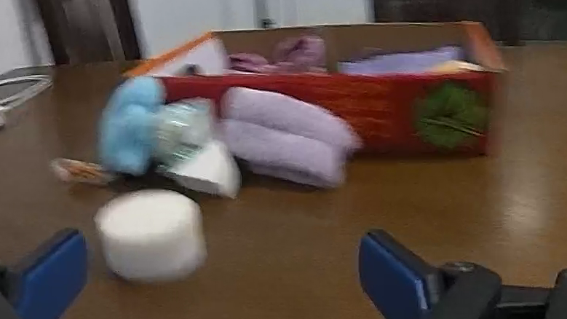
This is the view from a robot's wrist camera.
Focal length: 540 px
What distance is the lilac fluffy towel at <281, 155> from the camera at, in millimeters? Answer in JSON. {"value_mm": 393}
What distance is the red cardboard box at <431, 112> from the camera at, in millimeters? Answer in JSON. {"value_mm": 399}
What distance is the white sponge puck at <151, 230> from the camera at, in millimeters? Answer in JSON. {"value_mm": 300}
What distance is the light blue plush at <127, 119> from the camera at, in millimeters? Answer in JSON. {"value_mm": 426}
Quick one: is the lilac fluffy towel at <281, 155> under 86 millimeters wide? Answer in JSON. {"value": true}
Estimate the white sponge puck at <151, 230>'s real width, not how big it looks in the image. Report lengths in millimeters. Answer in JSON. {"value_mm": 61}
